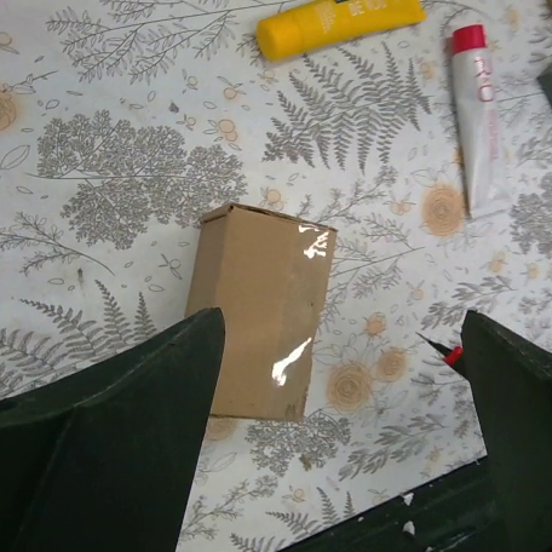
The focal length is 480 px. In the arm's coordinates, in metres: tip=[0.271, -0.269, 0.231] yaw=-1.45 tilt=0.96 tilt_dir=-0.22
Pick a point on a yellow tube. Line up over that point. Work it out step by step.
Yellow tube: pixel (379, 4)
Spot straight below the gripper: (253, 300)
Gap right in the picture ≈ 0.116 m
Gap up in the picture ≈ 0.224 m
Picture right, in the arm's axes = (cos(yaw), sin(yaw)) = (cos(-1.45), sin(-1.45)) = (0.121, -0.993)
Picture up, in the arm's axes = (-sin(yaw), cos(yaw)) = (0.993, 0.121)
Move = gap right · picture right + gap up · picture up = 0.116 · (0.121, -0.993) + 0.224 · (0.993, 0.121) = (0.236, -0.088) m
New position = tip + move = (0.271, -0.269) + (0.236, -0.088) = (0.507, -0.357) m
Distance to move = √(0.236² + (-0.088)²) = 0.252 m
Lined up already (within 0.02 m)? 0.252 ≥ 0.02, so no
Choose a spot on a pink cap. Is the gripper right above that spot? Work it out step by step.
Pink cap: pixel (469, 38)
Spot straight below the gripper: (253, 300)
Gap right in the picture ≈ 0.197 m
Gap up in the picture ≈ 0.210 m
Picture right, in the arm's axes = (cos(yaw), sin(yaw)) = (cos(-1.45), sin(-1.45)) = (0.121, -0.993)
Picture up, in the arm's axes = (-sin(yaw), cos(yaw)) = (0.993, 0.121)
Move = gap right · picture right + gap up · picture up = 0.197 · (0.121, -0.993) + 0.210 · (0.993, 0.121) = (0.232, -0.170) m
New position = tip + move = (0.271, -0.269) + (0.232, -0.170) = (0.503, -0.439) m
Distance to move = √(0.232² + (-0.170)²) = 0.288 m
Lined up (within 0.02 m)? 0.288 ≥ 0.02, so no
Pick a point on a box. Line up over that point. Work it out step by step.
Box: pixel (264, 262)
Spot straight below the gripper: (253, 300)
Gap right in the picture ≈ 0.006 m
Gap up in the picture ≈ 0.020 m
Picture right, in the arm's axes = (cos(yaw), sin(yaw)) = (cos(-1.45), sin(-1.45)) = (0.121, -0.993)
Picture up, in the arm's axes = (-sin(yaw), cos(yaw)) = (0.993, 0.121)
Move = gap right · picture right + gap up · picture up = 0.006 · (0.121, -0.993) + 0.020 · (0.993, 0.121) = (0.021, -0.004) m
New position = tip + move = (0.271, -0.269) + (0.021, -0.004) = (0.292, -0.273) m
Distance to move = √(0.021² + (-0.004)²) = 0.021 m
Lined up already (within 0.02 m)? 0.021 ≥ 0.02, so no
